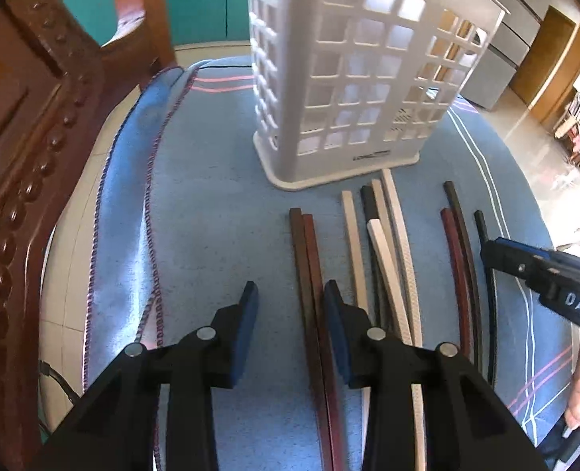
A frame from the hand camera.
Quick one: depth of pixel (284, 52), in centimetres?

7.3

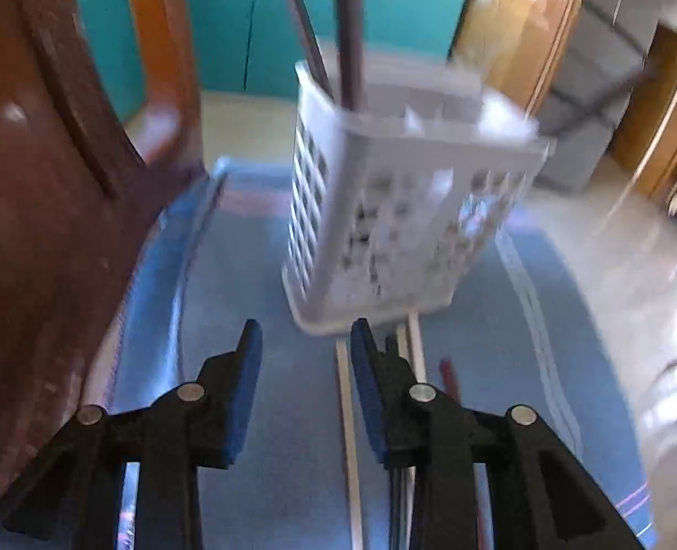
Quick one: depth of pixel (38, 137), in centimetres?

8.0

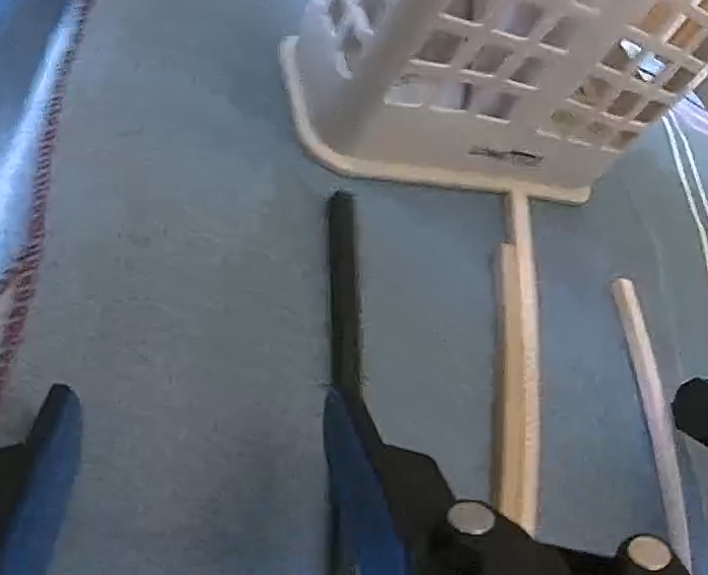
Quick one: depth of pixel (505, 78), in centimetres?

17.2

